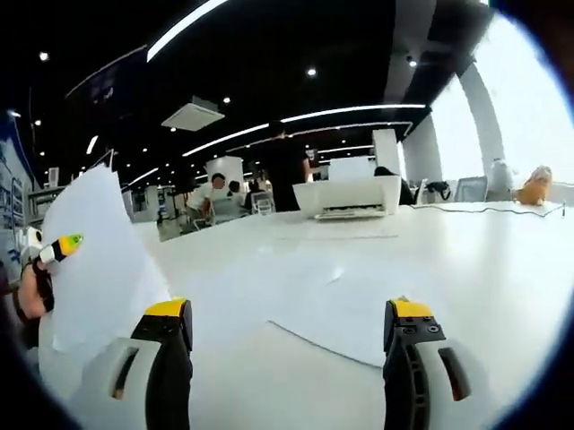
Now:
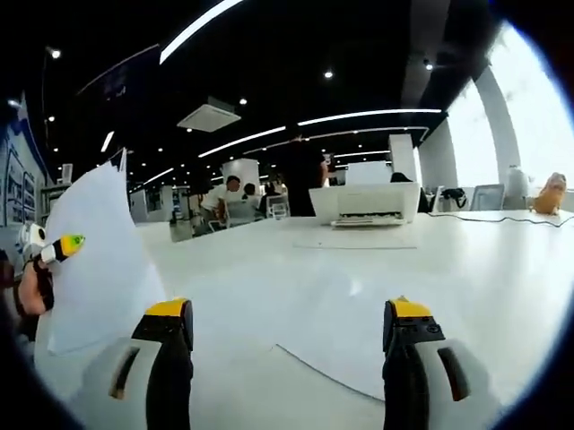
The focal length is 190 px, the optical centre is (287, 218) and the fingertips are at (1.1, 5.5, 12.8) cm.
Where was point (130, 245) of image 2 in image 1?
[128, 244]
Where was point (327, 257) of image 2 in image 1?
[314, 249]
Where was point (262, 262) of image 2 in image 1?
[252, 255]
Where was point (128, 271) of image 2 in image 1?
[127, 269]
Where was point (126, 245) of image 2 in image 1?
[124, 243]
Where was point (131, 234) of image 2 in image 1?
[128, 232]
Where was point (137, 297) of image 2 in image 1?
[138, 293]
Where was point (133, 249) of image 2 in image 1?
[131, 247]
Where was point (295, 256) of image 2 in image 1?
[282, 250]
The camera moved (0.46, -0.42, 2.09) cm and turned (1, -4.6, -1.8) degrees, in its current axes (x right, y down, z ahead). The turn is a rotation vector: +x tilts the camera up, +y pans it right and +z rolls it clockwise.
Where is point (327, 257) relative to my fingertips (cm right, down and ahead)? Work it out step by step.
Match in image 1: (314, 249)
Lens distortion: small
Without the rotation = (314, 249) rotated by (-1, 4.6, 1.8) degrees = (329, 254)
Shift in y = 254 - 257 = -3 px, too small to triangulate
Estimated depth: about 35.9 cm
Right of the camera: about 7.9 cm
Down from the camera: about 7.7 cm
From the fingertips = (right, down, depth) - fingertips = (7.9, 7.7, 35.9) - (1.1, 5.5, 12.8) = (6.8, 2.2, 23.1) cm
Is that point where the fingertips would close? no
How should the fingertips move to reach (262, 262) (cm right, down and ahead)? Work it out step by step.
Match in image 1: (252, 255)
Lens distortion: small
Without the rotation = (252, 255) rotated by (-1, 4.6, 1.8) degrees = (266, 257)
Shift in y = 257 - 262 = -5 px, too small to triangulate
Estimated depth: about 35.9 cm
Right of the camera: about -4.9 cm
Down from the camera: about 8.7 cm
From the fingertips = (right, down, depth) - fingertips = (-4.9, 8.7, 35.9) - (1.1, 5.5, 12.8) = (-6.0, 3.2, 23.1) cm
Is that point where the fingertips would close? no
